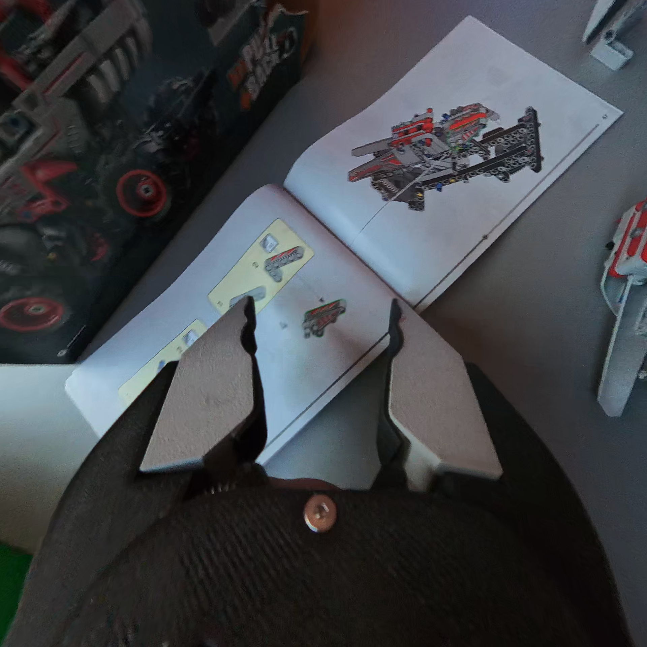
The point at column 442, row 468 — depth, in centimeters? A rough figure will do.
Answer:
Approximately 6 cm
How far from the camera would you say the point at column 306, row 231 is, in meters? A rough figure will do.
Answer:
Approximately 0.17 m
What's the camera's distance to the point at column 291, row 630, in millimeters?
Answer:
Approximately 38 mm
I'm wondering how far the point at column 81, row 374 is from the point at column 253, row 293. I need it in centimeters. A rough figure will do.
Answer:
Approximately 13 cm
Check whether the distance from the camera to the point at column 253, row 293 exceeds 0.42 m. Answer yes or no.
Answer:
No
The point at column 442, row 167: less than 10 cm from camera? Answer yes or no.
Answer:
No
